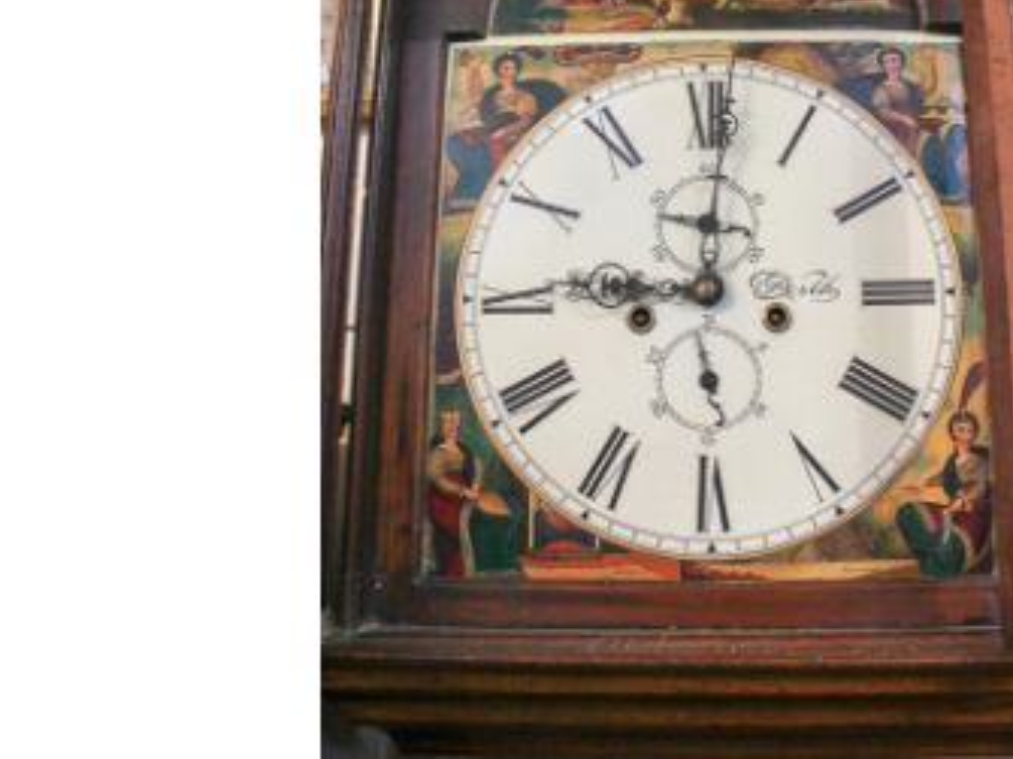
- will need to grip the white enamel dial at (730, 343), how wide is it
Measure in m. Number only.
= 0.30
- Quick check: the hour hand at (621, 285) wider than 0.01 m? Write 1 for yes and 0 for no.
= 1
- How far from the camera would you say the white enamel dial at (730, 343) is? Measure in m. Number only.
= 1.26
